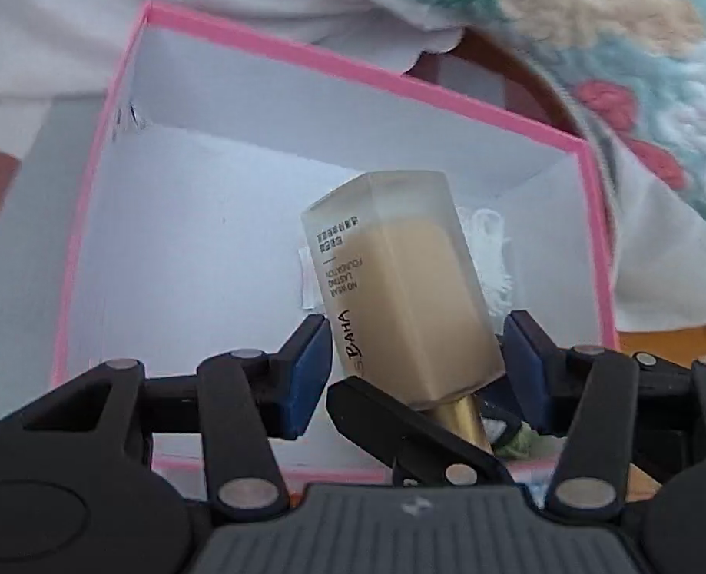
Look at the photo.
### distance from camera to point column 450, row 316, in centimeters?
14.9 cm

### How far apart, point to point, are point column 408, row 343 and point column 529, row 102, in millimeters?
280 mm

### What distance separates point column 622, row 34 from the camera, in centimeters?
26.1 cm

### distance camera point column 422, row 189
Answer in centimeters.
15.7 cm

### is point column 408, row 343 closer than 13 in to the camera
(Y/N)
Y

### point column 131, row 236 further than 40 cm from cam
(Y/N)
N

